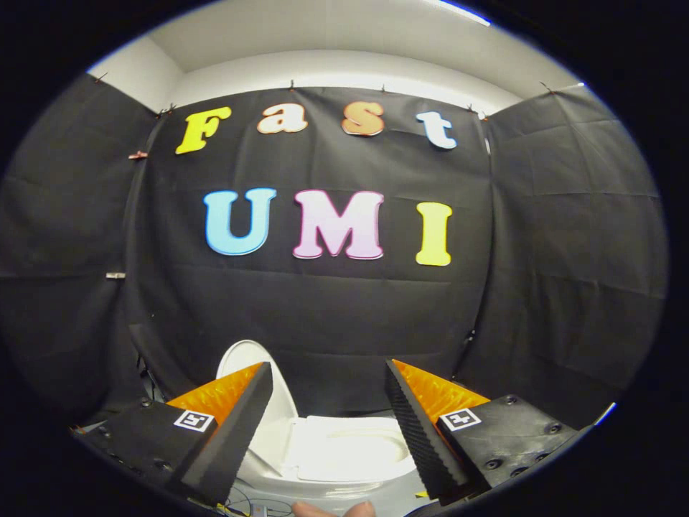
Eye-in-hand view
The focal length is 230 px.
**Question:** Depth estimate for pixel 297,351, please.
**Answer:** Around 912 mm

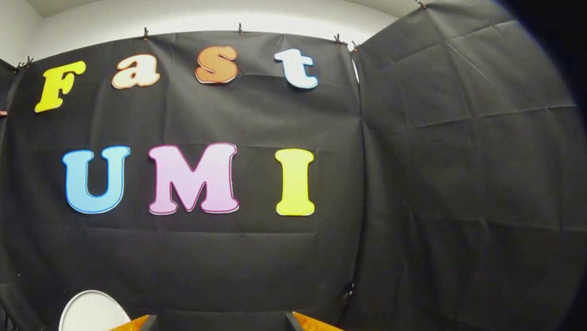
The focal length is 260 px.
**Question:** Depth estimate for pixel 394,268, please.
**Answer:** Around 918 mm

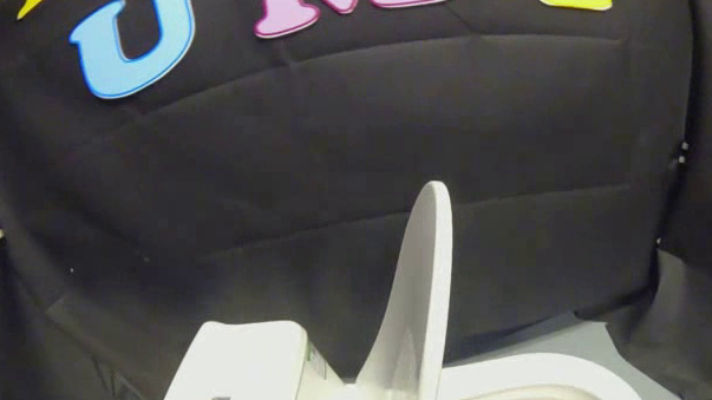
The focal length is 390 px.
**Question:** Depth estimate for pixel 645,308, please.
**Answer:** Around 831 mm

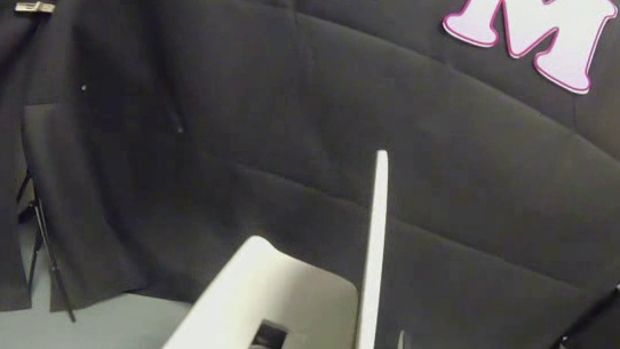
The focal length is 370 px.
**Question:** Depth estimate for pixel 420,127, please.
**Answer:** Around 738 mm

